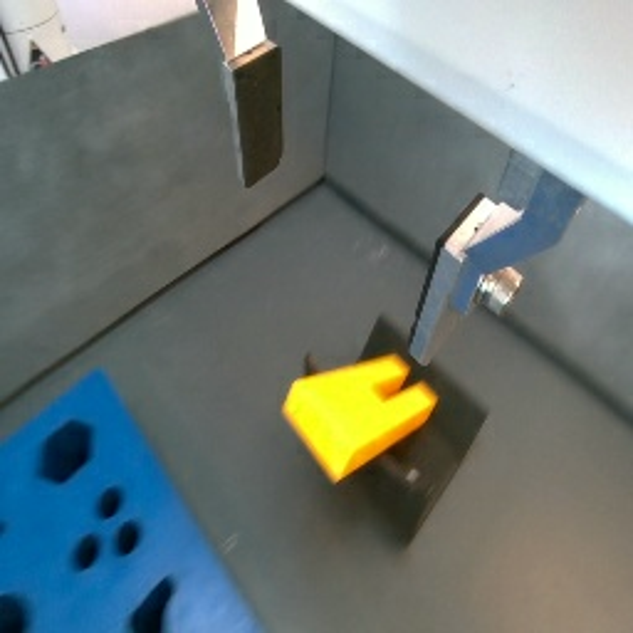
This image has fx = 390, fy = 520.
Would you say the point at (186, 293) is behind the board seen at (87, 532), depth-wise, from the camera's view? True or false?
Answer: true
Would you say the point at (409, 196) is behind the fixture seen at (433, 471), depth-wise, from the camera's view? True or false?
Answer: true
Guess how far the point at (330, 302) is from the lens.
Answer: Looks like 44.6 centimeters.
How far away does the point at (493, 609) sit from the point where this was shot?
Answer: Its depth is about 28.4 centimeters.
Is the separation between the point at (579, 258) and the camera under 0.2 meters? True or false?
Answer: false
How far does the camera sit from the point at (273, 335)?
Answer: Depth: 42.1 centimeters.
